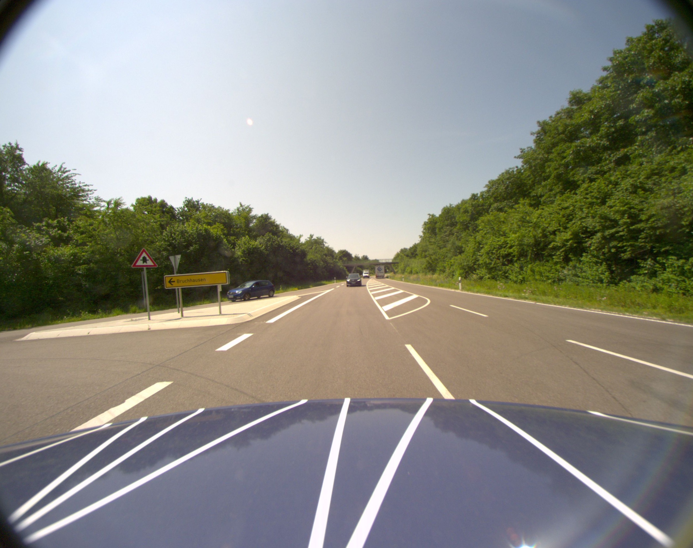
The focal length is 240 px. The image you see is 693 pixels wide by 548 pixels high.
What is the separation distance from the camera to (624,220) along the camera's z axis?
11.7m

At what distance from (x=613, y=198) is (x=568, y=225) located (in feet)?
7.97

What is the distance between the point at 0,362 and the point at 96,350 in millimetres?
1912

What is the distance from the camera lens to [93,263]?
17.6 meters

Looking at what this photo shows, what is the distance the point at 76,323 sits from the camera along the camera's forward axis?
13927mm

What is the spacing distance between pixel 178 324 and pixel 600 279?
67.2 ft

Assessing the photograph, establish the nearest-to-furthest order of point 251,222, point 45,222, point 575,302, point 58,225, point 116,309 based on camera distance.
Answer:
point 575,302, point 116,309, point 58,225, point 45,222, point 251,222

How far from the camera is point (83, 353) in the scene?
6164mm

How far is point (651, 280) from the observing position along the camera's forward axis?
11.4 meters

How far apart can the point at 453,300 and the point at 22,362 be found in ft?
51.8

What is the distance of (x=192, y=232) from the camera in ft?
74.3

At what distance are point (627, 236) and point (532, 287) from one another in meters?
4.86

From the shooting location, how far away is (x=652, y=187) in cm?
1183

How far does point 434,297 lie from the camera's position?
1575 centimetres

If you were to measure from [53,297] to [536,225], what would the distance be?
32.3 m

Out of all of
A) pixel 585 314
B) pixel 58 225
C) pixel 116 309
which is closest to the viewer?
pixel 585 314

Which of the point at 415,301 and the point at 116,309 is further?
the point at 116,309

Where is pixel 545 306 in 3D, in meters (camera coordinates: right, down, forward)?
(8.77, 1.31, 10.79)

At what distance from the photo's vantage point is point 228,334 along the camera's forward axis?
7.20m

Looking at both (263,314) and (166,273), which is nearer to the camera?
(263,314)

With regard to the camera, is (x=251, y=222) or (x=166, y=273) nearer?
(x=166, y=273)

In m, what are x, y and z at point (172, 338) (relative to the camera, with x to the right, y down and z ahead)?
(-5.12, 1.81, 7.11)

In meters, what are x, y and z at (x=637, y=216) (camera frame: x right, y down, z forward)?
(13.53, -2.82, 11.37)
